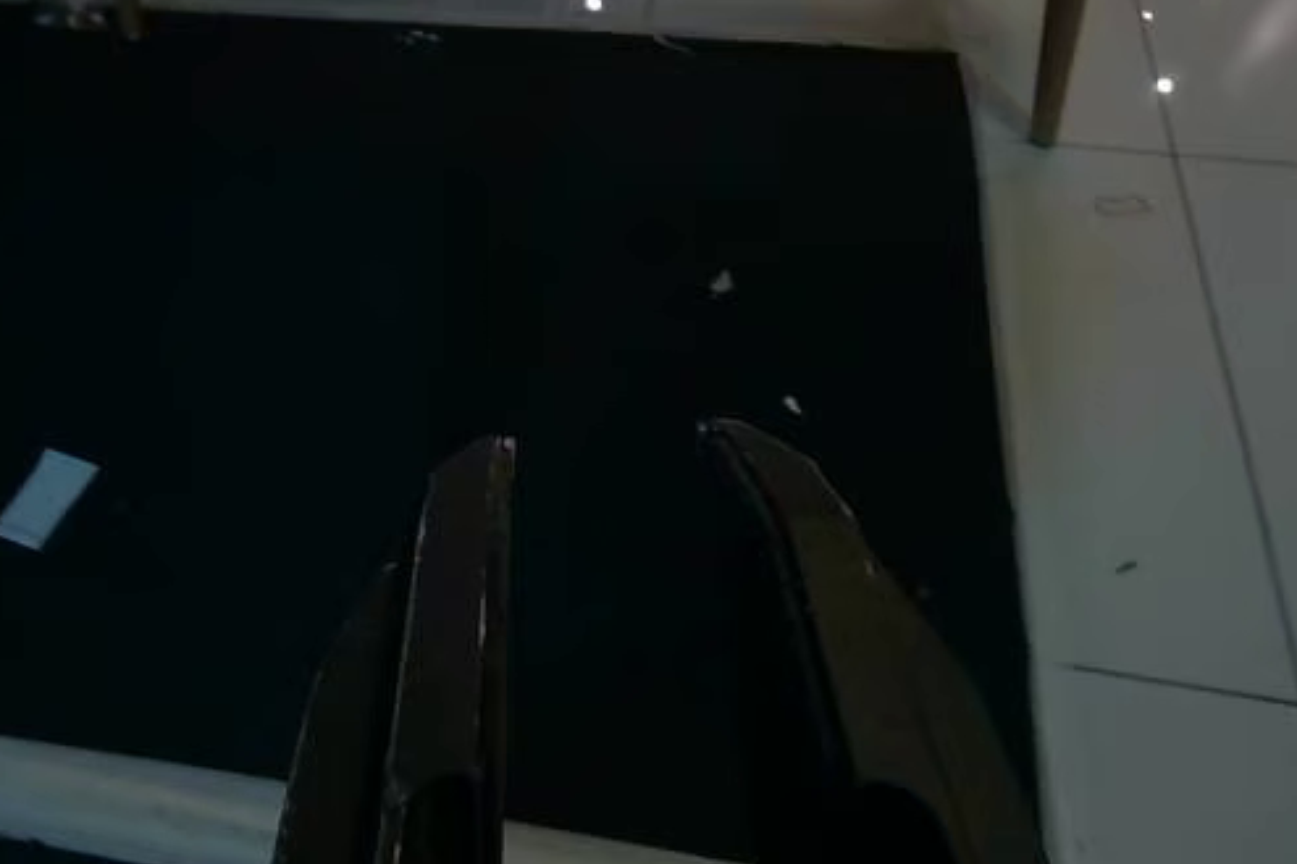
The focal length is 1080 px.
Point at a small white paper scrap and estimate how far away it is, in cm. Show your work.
Pixel: (59, 476)
Endpoints: (14, 542), (72, 458)
Apparent span = sqrt((72 - 14)^2 + (542 - 458)^2) = 102 px
Physical span ≈ 8.1 cm
Distance from the camera = focal length * physical span / apparent span = 1080 * 8.1 / 102 = 85.8 cm
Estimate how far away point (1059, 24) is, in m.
0.986
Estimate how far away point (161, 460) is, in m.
0.918
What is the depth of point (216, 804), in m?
0.741
